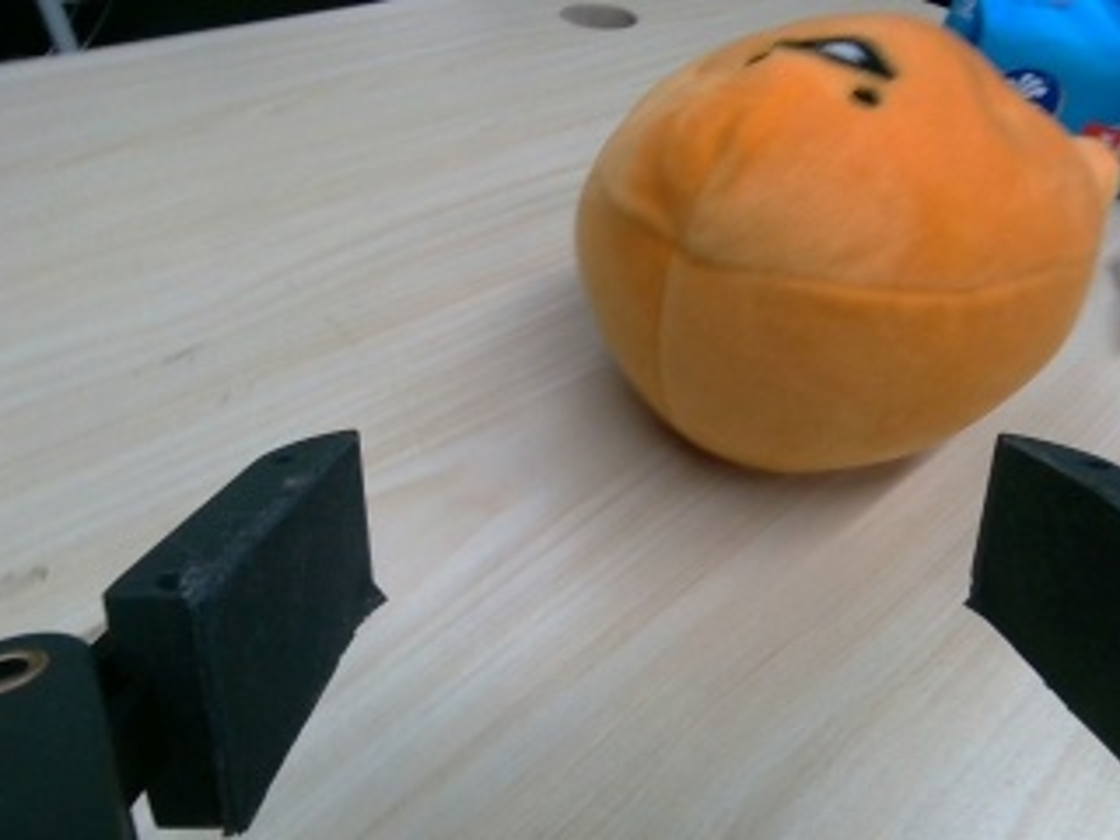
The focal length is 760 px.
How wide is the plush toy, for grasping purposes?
about 10.9 centimetres
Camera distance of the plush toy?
about 14.5 centimetres
